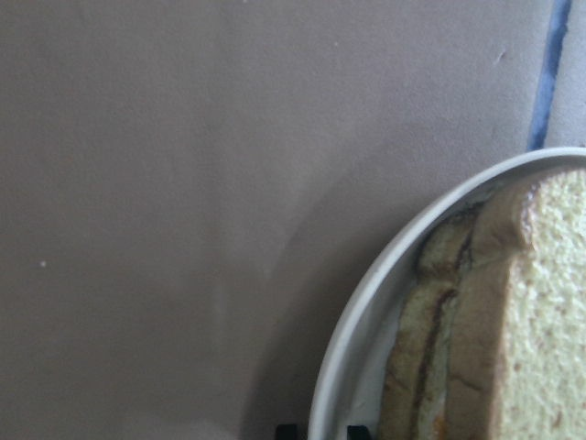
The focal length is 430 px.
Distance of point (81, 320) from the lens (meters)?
Roughly 0.128 meters.

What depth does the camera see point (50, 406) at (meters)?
About 0.128 meters from the camera.

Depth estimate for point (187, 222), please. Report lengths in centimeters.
The camera is 13.6 centimeters from point (187, 222).

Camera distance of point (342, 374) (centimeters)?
Around 15.8 centimeters.

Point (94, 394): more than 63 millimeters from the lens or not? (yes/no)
yes

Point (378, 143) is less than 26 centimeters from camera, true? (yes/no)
yes

